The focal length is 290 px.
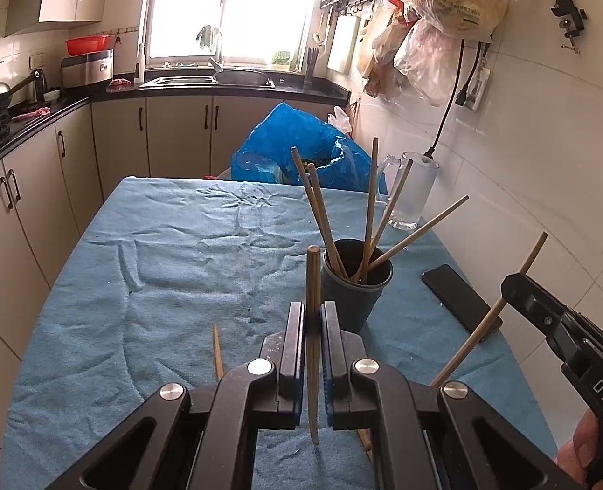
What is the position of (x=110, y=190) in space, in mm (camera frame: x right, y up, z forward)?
(-1186, 323, 1471)

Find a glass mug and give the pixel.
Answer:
[412, 192]

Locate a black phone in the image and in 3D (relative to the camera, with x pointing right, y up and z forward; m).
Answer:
(460,302), at (0.267, -0.099, 0.422)

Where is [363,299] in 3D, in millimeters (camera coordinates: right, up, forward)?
(67, -60, 306)

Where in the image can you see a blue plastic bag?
(302, 146)

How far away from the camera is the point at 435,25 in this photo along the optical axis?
0.48 metres

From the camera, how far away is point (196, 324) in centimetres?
32.9

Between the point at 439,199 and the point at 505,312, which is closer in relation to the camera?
the point at 505,312

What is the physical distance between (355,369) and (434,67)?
32.09 inches

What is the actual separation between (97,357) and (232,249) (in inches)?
10.43

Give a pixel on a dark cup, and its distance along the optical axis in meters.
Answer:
[356, 293], 0.298 meters

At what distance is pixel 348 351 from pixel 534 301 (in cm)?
11.5

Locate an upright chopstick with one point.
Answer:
(312,279)

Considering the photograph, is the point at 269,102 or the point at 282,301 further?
the point at 269,102

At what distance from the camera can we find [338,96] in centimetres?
139.9

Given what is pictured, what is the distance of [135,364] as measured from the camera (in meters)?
0.26

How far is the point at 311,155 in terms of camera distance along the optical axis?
904 mm

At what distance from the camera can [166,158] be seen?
1.42 m

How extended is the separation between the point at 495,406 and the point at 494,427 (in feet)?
1.17

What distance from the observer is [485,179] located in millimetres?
558

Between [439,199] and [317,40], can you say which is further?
[317,40]

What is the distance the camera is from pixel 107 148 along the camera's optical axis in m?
1.30
